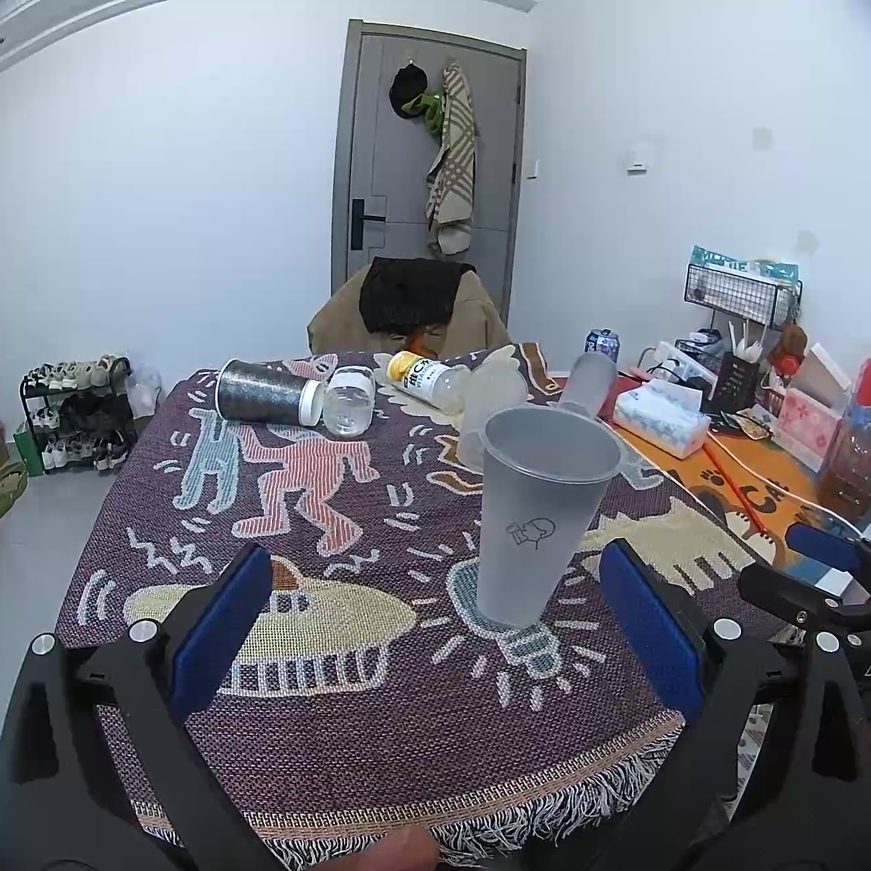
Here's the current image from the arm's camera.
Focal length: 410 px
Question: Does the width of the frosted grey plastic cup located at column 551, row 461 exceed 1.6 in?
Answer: yes

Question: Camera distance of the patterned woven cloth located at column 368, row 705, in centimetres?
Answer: 21.6 cm

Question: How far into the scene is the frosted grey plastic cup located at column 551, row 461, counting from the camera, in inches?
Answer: 10.6 in

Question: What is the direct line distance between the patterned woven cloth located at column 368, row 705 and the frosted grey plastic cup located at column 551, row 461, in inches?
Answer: 7.9 in

